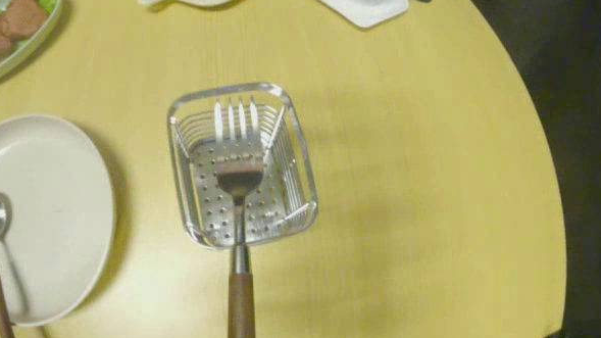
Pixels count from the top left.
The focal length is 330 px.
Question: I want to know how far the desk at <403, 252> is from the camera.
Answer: about 0.289 metres

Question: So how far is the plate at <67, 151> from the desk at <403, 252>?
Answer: about 0.330 metres

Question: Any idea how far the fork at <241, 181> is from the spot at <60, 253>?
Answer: about 0.198 metres

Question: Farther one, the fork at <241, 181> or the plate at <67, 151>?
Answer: the plate

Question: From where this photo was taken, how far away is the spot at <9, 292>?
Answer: about 0.200 metres

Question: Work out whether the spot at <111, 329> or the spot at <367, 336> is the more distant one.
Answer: the spot at <367, 336>

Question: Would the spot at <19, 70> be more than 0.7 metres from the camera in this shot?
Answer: no

